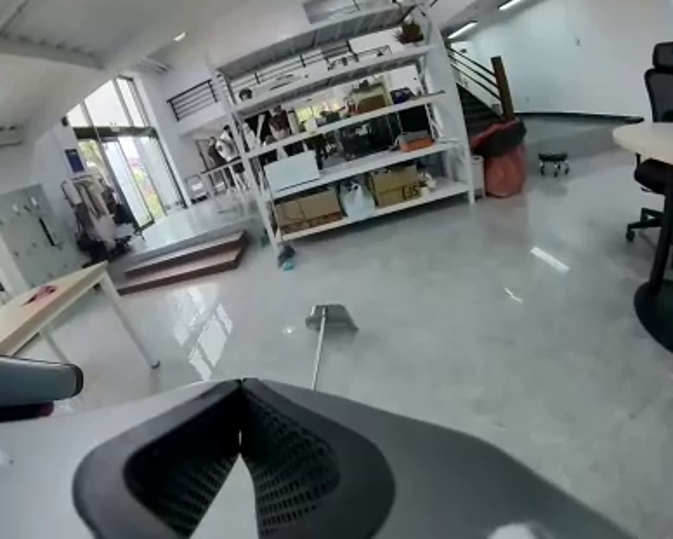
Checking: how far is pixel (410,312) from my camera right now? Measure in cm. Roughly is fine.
That's 140 centimetres.
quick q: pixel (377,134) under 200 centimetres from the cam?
no
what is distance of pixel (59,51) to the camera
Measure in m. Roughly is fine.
It's roughly 1.10 metres from the lens.
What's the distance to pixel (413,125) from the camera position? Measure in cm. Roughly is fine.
Close to 344 centimetres.
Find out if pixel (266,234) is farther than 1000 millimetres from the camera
yes
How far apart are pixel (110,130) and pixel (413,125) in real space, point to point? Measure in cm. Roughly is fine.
They're about 583 centimetres apart.
